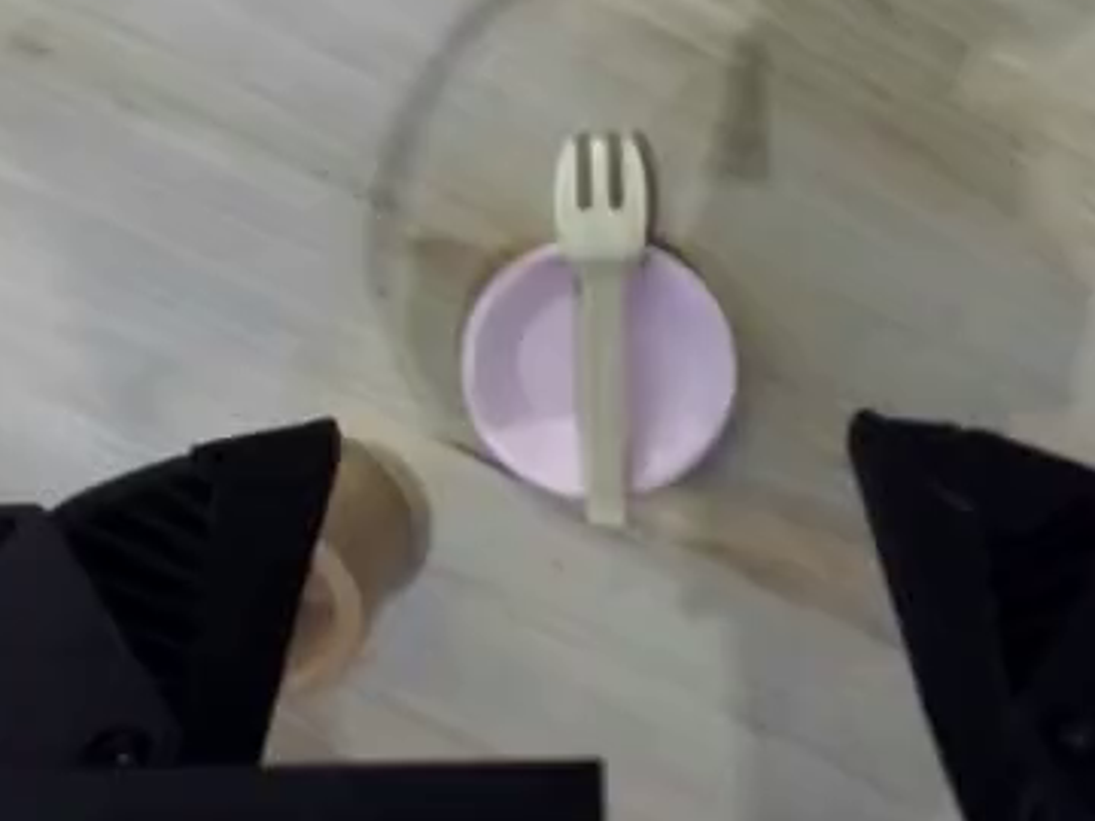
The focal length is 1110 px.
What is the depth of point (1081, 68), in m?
0.303
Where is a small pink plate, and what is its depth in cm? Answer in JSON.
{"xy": [521, 329], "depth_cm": 32.7}
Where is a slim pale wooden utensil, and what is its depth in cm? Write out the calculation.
Location: (603, 193)
Opposite edges: (602, 135), (602, 524)
Size in the image = 524 - 135 = 389 px
True size: about 11.2 cm
Depth = focal length * true size / size in the image = 1110 * 11.2 / 389 = 32.0 cm
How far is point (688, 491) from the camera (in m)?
0.342
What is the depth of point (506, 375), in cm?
32.9
